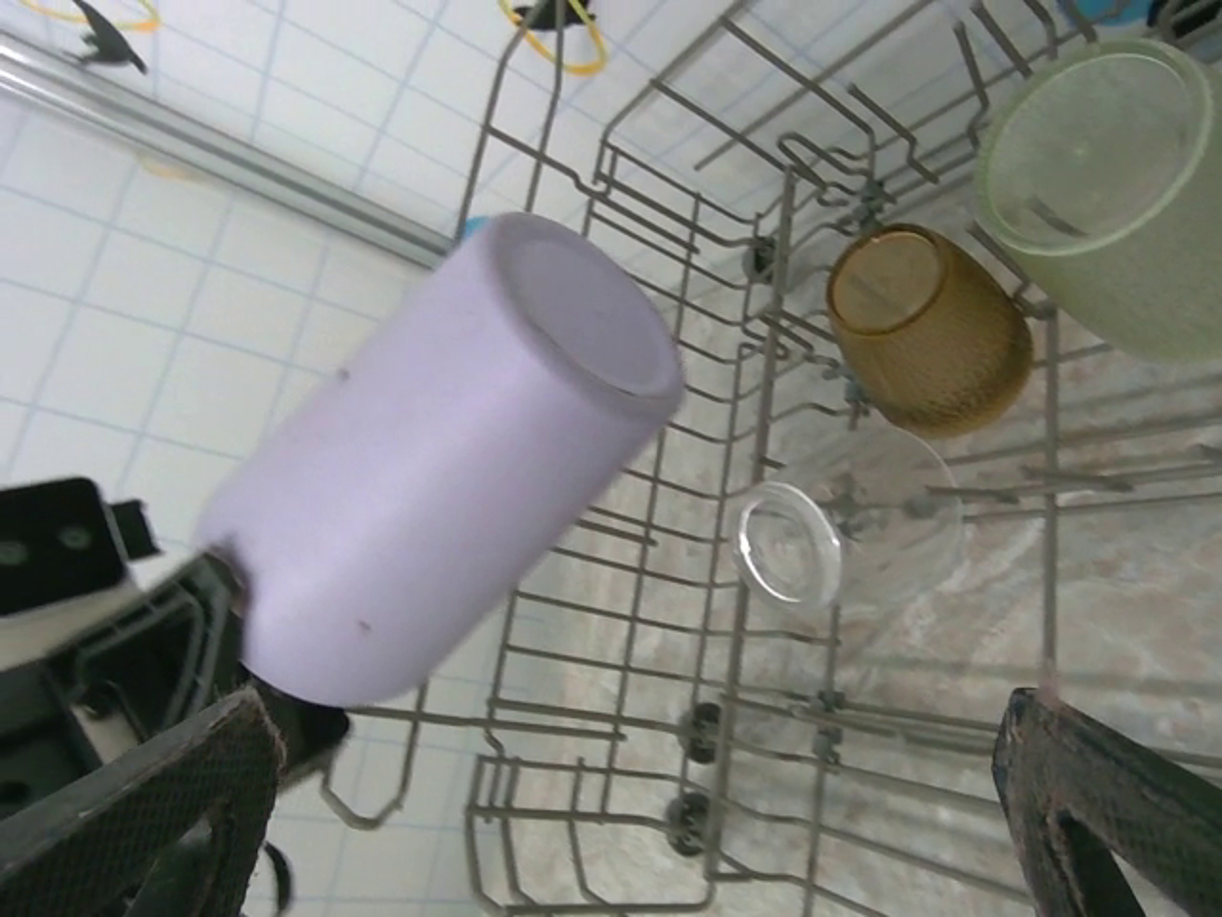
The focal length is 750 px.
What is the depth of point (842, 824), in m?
0.377
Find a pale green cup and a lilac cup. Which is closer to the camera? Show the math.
Pale green cup: at (1117, 191), depth ~ 19.2 cm
Lilac cup: at (449, 459), depth ~ 15.8 cm
Comparison: 15.8 < 19.2
Closer: lilac cup
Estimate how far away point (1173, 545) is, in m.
0.291
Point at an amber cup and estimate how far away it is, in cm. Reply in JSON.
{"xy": [928, 329], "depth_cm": 27.7}
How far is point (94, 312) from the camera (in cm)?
60.0
